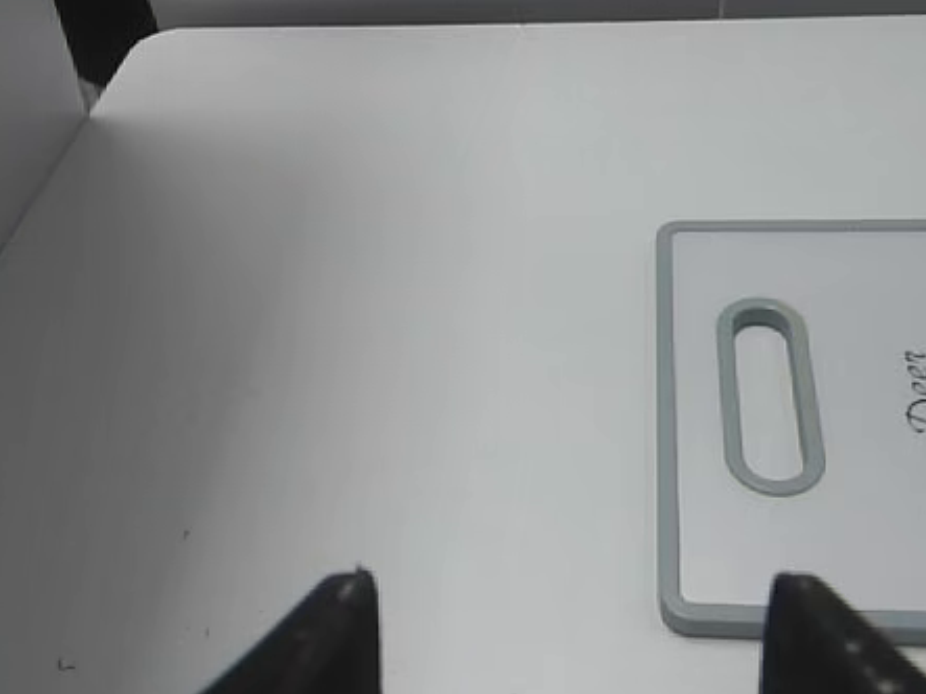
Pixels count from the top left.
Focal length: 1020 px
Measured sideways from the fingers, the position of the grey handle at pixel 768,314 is 9.9 centimetres to the right.
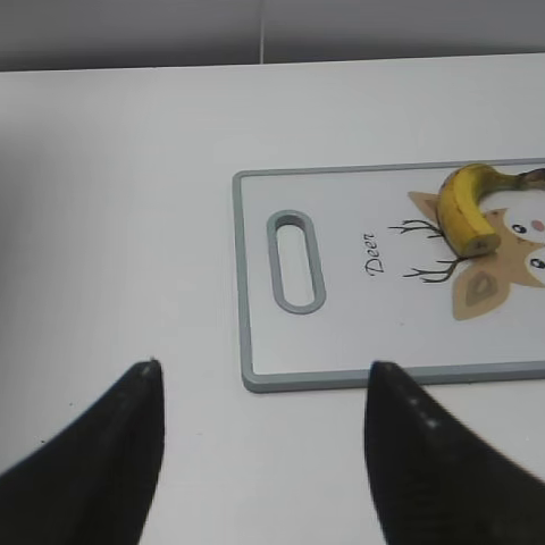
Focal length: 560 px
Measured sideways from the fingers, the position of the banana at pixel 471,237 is 16.7 centimetres to the right.
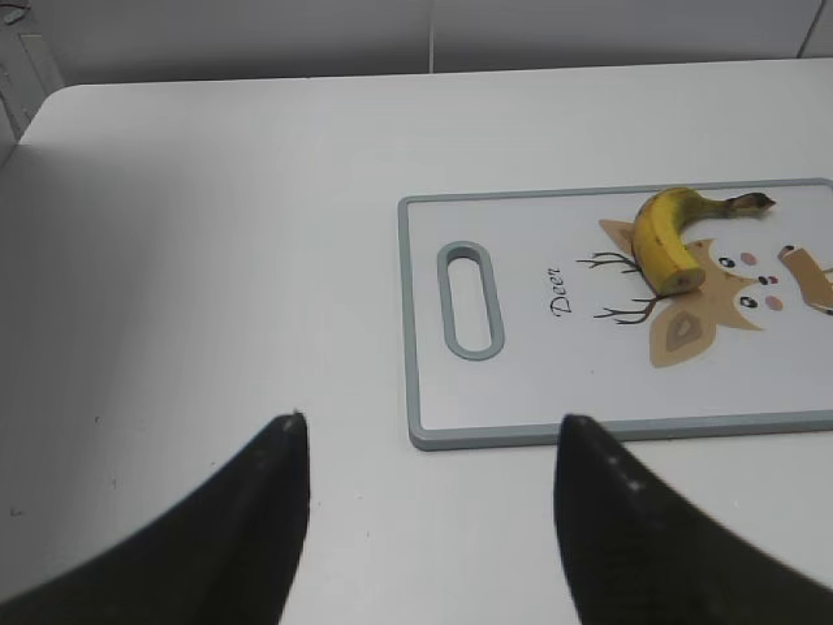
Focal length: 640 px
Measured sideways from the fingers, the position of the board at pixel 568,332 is 9.8 centimetres to the right.
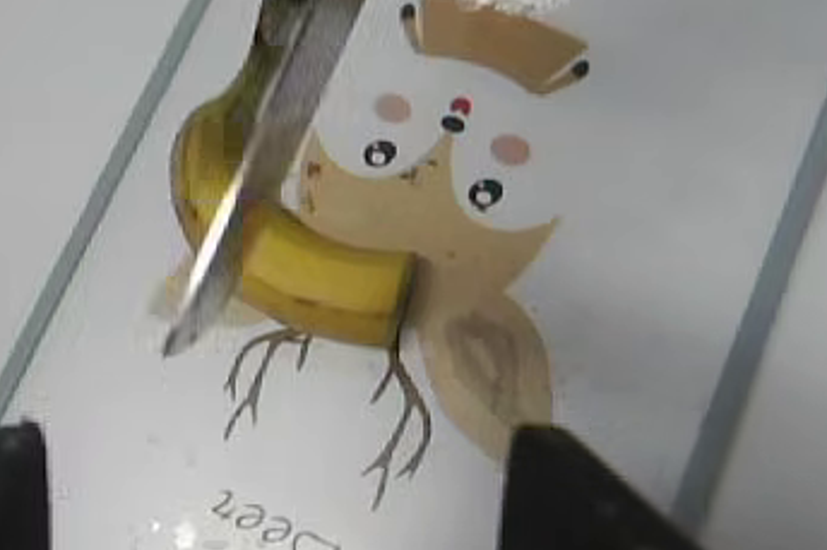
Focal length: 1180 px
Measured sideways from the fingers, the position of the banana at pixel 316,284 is 1.8 centimetres to the right.
